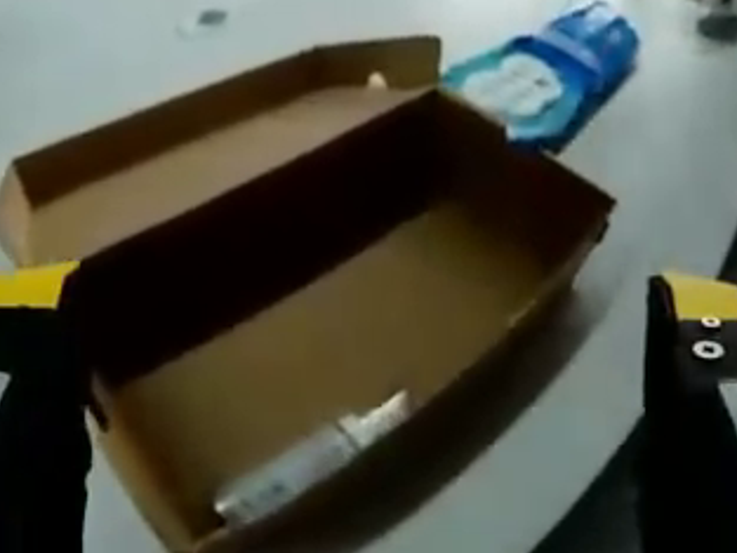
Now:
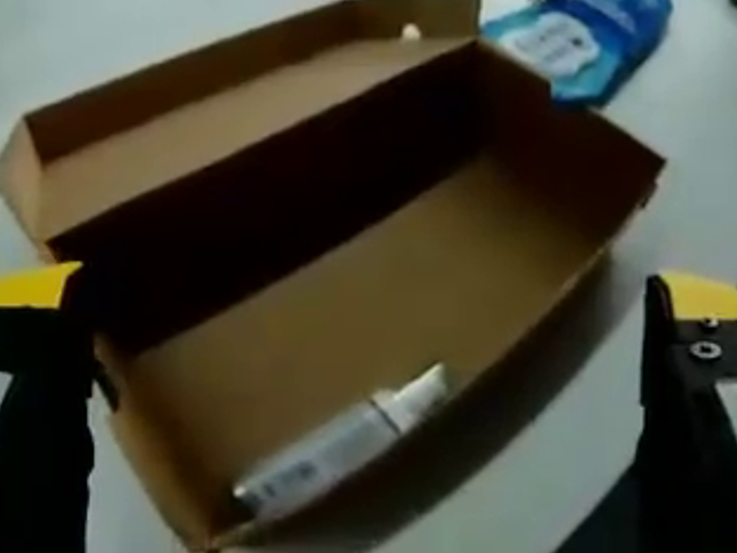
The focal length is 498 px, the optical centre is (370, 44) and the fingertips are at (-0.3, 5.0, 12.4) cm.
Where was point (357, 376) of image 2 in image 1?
[326, 402]
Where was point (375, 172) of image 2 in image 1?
[343, 214]
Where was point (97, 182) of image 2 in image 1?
[84, 225]
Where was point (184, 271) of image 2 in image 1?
[166, 308]
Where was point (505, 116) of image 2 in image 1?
[464, 160]
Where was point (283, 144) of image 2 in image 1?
[257, 190]
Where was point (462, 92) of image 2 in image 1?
[423, 139]
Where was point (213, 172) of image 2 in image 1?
[192, 217]
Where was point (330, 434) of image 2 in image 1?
[301, 455]
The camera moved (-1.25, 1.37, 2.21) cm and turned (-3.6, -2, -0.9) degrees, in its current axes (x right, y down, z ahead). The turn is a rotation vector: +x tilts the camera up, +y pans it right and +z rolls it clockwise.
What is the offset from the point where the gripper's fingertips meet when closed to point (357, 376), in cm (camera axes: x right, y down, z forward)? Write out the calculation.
In image 1: (326, 402)
Lens distortion: too large to triangulate
Estimated depth ≈ 22.2 cm
Right of the camera ≈ -0.7 cm
Down from the camera ≈ 17.6 cm
From the fingertips = (right, down, depth) - fingertips = (-0.7, 17.6, 22.2) - (-0.3, 5.0, 12.4) = (-0.4, 12.6, 9.8) cm
Between the fingers? no
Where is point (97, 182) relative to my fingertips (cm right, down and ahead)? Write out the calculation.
In image 1: (84, 225)
Lens distortion: too large to triangulate
Estimated depth ≈ 23.8 cm
Right of the camera ≈ -15.0 cm
Down from the camera ≈ 7.6 cm
From the fingertips = (right, down, depth) - fingertips = (-15.0, 7.6, 23.8) - (-0.3, 5.0, 12.4) = (-14.7, 2.6, 11.4) cm
Between the fingers? no
